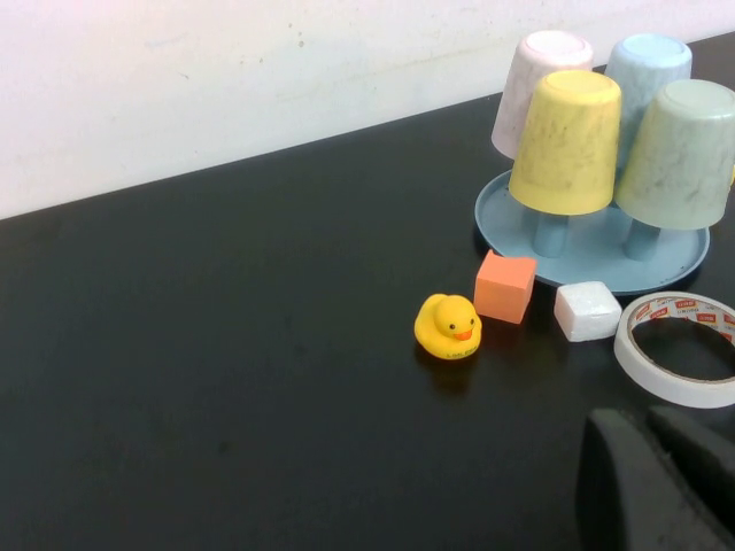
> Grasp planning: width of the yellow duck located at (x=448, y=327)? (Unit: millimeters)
Approximately 47 mm.
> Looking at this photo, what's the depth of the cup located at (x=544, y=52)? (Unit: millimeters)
I'd estimate 548 mm.
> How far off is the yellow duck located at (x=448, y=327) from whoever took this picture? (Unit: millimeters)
The yellow duck located at (x=448, y=327) sits about 477 mm away.
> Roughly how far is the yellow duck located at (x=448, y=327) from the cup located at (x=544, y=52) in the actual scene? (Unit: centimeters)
Roughly 23.7 cm.
